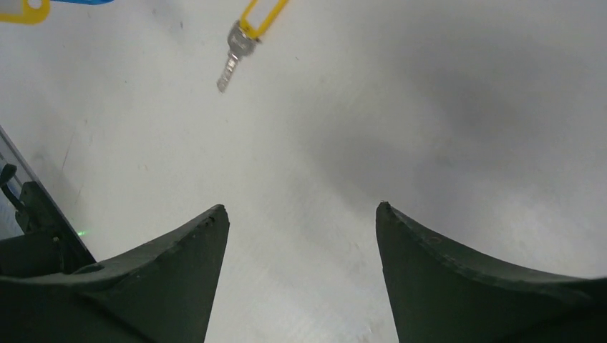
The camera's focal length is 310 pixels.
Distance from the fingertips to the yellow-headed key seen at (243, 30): 5.7 in.
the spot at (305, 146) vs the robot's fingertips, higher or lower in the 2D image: Higher.
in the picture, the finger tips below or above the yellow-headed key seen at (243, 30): Below.
